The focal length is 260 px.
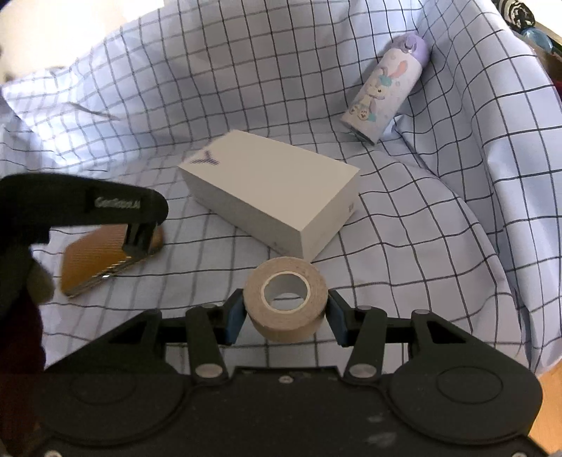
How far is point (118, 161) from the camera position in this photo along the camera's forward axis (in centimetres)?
40.7

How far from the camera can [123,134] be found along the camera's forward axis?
376 mm

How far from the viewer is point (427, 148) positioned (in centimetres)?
30.8

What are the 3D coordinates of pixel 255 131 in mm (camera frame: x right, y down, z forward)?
(-55, -166, 416)

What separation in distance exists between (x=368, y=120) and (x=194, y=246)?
10.66 inches

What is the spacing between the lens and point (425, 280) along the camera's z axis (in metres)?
0.203

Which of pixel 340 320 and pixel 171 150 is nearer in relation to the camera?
pixel 340 320

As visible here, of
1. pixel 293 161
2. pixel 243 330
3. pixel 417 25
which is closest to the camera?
pixel 243 330

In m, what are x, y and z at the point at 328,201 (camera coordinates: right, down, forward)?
(0.032, -0.024, 0.208)

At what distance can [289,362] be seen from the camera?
0.169m

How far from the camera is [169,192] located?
33.1 cm

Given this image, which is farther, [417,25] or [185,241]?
[417,25]

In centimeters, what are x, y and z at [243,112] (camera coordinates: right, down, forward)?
(-7.4, -19.6, 40.1)

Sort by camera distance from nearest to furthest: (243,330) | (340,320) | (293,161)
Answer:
(340,320), (243,330), (293,161)

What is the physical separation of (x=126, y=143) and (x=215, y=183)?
11.50 inches

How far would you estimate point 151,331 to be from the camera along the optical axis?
0.231 feet

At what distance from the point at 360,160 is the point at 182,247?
0.796ft

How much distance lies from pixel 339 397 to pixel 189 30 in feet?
1.514

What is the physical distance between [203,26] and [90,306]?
414 millimetres

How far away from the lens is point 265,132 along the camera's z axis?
41.1 cm

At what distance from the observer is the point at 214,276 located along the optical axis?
23.1 centimetres

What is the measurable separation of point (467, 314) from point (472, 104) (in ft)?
0.700
